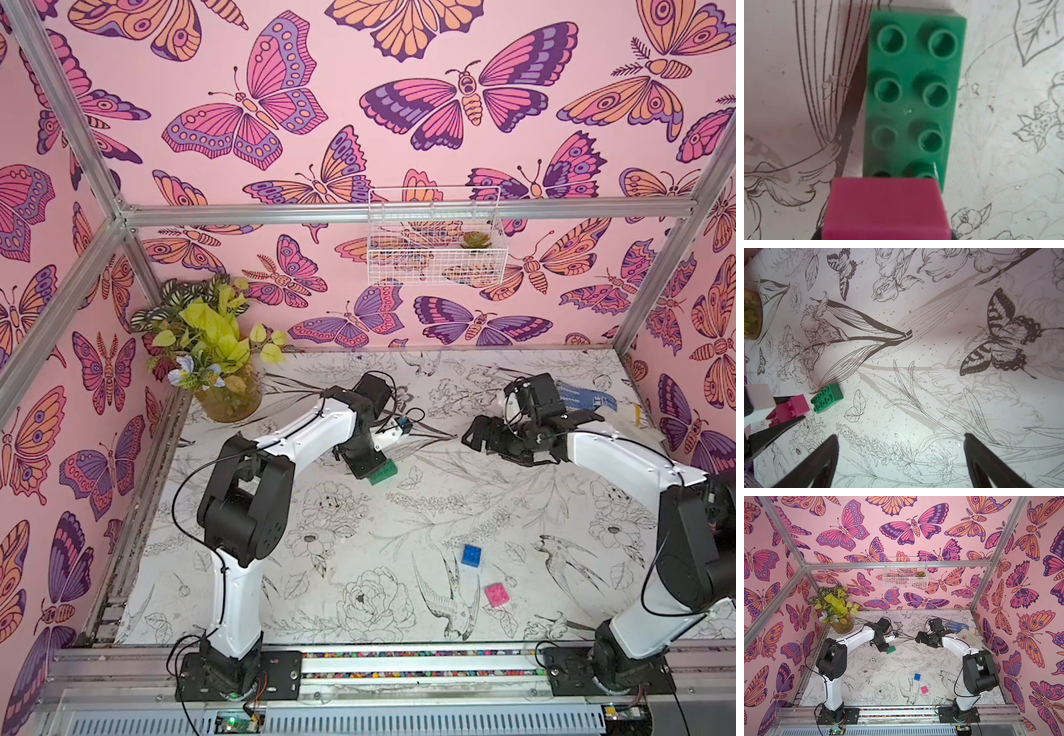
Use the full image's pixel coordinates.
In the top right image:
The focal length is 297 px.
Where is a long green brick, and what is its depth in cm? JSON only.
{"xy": [910, 98], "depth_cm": 10.2}
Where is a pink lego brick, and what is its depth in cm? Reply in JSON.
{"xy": [884, 216], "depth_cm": 7.5}
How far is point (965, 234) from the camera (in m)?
0.143
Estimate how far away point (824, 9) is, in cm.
11.6
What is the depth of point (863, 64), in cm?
12.1
